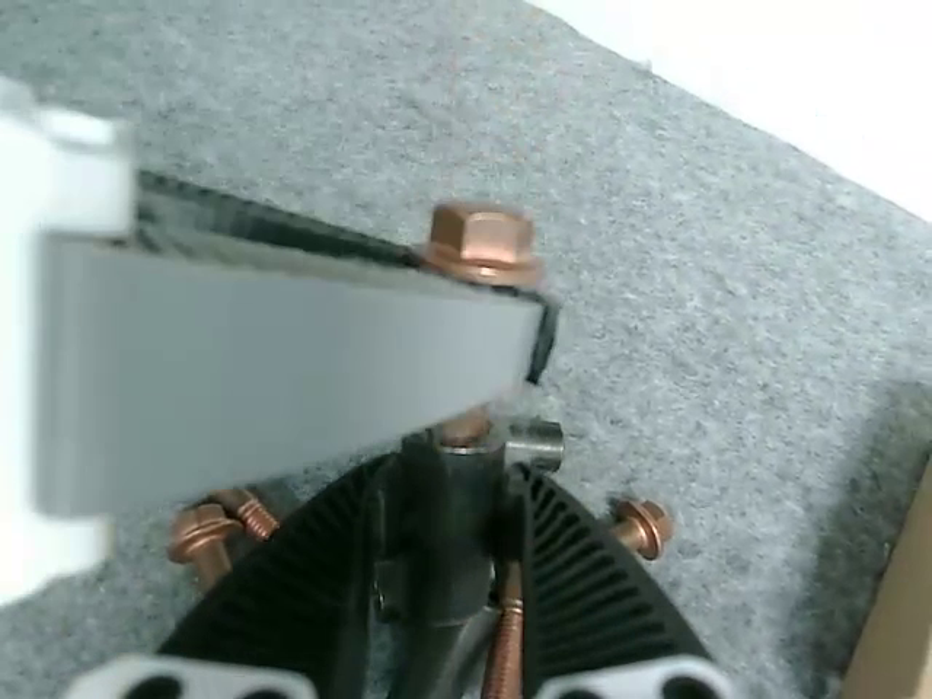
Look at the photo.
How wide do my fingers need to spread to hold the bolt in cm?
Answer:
About 1.5 centimetres, judging by the image.
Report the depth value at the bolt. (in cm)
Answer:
The depth is 9.4 centimetres.
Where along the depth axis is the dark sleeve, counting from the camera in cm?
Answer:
Roughly 11.8 centimetres.
